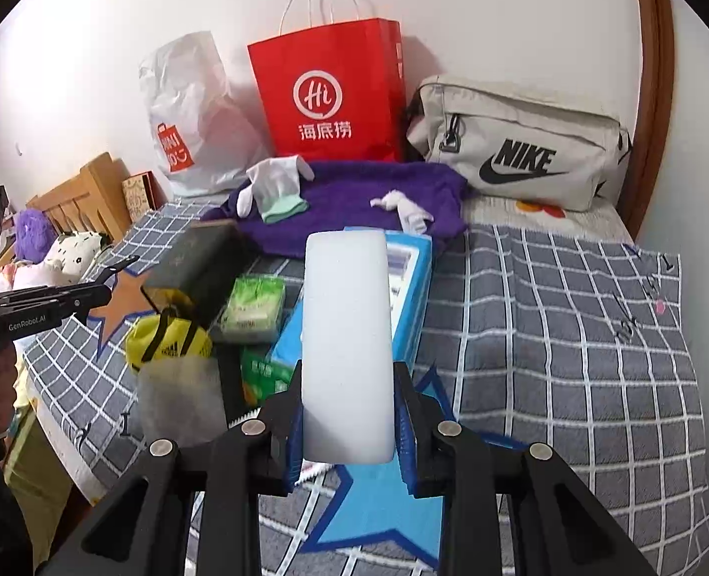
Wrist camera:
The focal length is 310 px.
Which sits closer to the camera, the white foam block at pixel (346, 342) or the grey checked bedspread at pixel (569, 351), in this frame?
The white foam block
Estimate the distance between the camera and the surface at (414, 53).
0.421m
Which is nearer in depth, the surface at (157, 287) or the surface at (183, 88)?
The surface at (157, 287)
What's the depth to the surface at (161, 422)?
0.218m
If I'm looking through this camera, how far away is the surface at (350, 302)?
0.108m
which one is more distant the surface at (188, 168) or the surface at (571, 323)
The surface at (188, 168)
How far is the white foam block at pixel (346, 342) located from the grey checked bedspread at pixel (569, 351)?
0.237m
